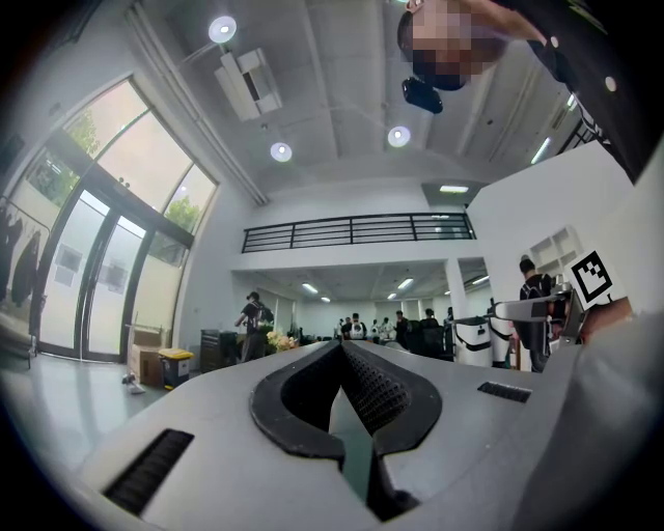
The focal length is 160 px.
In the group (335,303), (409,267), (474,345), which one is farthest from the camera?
(335,303)

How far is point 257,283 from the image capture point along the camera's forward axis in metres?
4.779

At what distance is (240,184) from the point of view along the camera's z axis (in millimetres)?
3798

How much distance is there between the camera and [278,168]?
463.2 centimetres

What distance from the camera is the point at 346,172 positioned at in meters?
4.354

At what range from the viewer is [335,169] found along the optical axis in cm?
447.2

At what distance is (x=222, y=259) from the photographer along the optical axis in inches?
134.22

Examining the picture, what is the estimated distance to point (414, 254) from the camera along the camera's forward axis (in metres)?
3.161

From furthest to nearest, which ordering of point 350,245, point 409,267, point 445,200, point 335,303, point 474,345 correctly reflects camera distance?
point 335,303 → point 445,200 → point 409,267 → point 350,245 → point 474,345

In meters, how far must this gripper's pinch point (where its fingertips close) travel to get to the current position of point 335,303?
7.674

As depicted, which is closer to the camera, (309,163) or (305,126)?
(305,126)

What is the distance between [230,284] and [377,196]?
4577mm

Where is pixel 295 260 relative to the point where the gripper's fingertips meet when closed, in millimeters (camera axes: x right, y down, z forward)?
(-979, -116, 3390)

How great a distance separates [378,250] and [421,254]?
0.951m

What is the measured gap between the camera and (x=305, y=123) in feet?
11.321

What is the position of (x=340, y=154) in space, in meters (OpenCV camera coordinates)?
(0.096, -3.596, 4.537)

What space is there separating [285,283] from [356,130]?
576.5 centimetres

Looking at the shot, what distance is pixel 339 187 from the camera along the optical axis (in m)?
4.350

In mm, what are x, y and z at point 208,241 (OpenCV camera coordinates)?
(-2980, -517, 2991)

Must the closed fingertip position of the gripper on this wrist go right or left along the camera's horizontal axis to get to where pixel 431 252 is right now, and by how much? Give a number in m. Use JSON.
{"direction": "right", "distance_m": 2.015}

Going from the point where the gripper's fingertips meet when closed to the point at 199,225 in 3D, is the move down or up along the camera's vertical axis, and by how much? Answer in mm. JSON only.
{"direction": "up", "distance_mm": 942}

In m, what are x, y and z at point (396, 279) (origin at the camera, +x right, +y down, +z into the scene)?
(1.975, 0.536, 5.066)

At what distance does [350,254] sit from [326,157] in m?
3.497

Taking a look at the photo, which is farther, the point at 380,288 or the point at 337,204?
the point at 380,288

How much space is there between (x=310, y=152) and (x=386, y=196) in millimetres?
2743

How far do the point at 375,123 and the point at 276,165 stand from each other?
10.899 feet

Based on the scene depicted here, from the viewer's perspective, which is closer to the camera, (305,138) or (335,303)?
(305,138)
